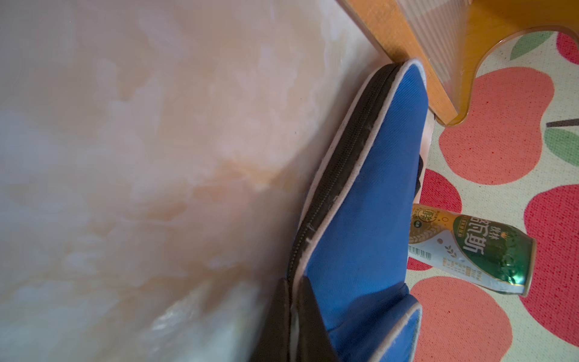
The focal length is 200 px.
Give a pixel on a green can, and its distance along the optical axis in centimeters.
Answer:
[469, 247], 20.7 centimeters

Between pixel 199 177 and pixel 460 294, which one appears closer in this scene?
pixel 199 177

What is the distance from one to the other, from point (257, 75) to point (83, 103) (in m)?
0.067

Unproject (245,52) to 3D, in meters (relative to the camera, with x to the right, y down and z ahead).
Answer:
(-0.021, -0.055, 0.096)

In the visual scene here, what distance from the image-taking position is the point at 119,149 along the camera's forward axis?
69 millimetres

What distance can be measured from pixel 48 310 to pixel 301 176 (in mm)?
115

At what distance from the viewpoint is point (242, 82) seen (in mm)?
97

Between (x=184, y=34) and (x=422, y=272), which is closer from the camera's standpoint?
(x=184, y=34)

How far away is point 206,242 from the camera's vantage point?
0.312 feet

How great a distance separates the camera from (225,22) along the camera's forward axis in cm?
8.8

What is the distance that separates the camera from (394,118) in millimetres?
136

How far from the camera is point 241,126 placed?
9.9 cm

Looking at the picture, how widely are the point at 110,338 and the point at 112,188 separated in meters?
0.052

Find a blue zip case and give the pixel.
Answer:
(360, 219)

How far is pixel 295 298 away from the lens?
3.39 inches

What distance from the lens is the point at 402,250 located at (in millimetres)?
166

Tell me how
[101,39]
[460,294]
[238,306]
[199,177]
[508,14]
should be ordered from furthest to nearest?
1. [460,294]
2. [508,14]
3. [238,306]
4. [199,177]
5. [101,39]

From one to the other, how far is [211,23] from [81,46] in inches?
1.77

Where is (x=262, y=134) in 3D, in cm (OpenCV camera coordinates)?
(-1.4, -2.1, 10.8)
